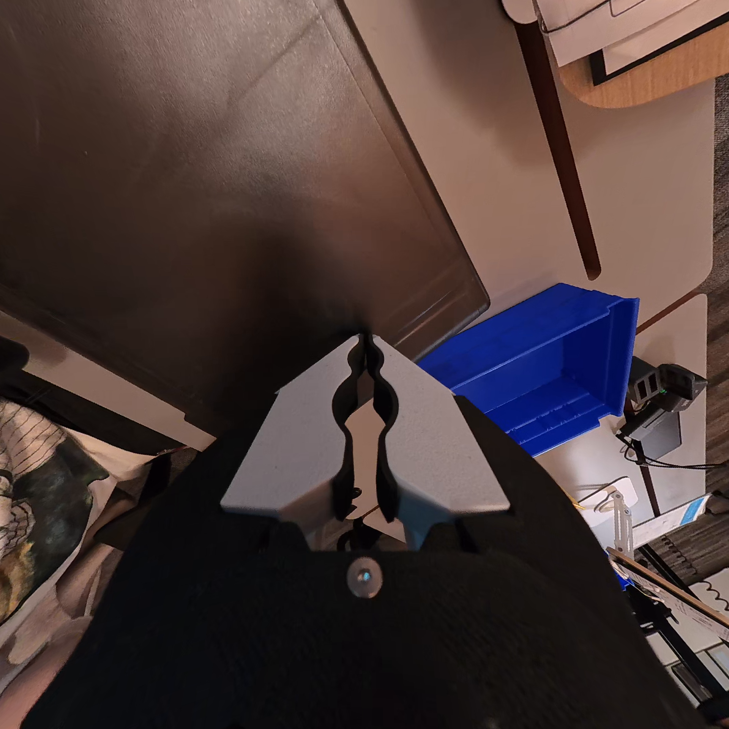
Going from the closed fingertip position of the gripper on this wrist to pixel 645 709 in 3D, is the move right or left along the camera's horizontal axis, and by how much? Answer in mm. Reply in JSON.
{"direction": "right", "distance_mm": 35}

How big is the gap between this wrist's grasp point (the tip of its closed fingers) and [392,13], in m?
0.286

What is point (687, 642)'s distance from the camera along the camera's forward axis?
3.751 metres

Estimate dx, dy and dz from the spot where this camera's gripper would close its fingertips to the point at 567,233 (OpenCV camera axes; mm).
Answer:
(258, -153, 237)

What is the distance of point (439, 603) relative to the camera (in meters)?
0.047

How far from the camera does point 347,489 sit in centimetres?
7.6

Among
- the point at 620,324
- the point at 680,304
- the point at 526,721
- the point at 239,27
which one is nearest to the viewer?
the point at 526,721

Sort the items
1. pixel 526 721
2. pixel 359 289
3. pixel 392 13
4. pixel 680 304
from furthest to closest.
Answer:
pixel 680 304
pixel 392 13
pixel 359 289
pixel 526 721

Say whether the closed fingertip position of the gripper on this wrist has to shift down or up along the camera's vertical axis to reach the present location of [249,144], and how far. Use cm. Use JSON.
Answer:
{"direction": "up", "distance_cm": 6.1}

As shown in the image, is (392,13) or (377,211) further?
(392,13)

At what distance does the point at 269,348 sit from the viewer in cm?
14.7

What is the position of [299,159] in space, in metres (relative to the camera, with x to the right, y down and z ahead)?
(-0.024, -0.074, 0.110)

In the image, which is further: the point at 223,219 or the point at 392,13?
the point at 392,13

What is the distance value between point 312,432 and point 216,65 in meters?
0.113

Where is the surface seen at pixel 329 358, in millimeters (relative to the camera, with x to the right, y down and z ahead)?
(-13, -2, 112)

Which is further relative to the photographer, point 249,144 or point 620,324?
point 620,324

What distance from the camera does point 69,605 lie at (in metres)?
0.472

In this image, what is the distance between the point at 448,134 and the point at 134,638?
0.389 m

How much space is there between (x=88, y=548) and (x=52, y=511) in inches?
8.36

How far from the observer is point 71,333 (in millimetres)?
124

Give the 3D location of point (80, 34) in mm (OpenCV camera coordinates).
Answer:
(-77, -89, 83)

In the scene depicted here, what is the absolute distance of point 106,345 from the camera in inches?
5.11

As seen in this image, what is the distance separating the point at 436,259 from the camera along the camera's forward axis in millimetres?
143

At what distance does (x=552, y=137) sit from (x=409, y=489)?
41.7 cm

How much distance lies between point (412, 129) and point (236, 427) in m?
0.332

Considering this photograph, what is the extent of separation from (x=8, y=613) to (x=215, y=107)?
0.529 m

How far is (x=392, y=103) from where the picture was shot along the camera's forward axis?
4.26 inches
